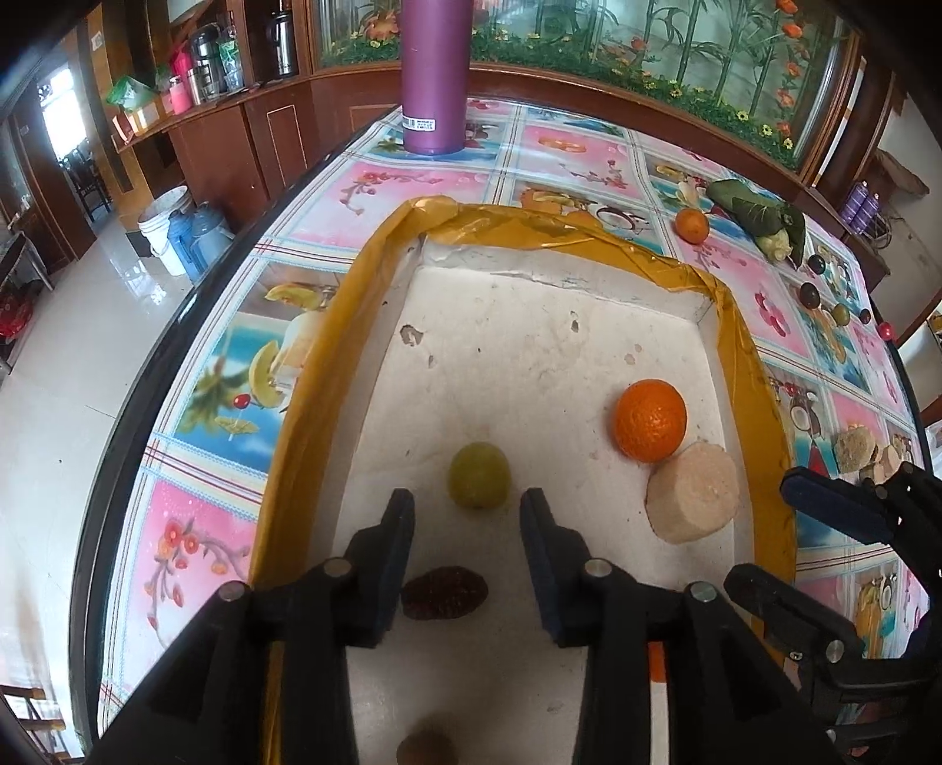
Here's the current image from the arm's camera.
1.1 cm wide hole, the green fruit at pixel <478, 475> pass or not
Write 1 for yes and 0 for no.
0
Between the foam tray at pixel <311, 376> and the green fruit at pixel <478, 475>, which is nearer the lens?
The foam tray, by the look of it.
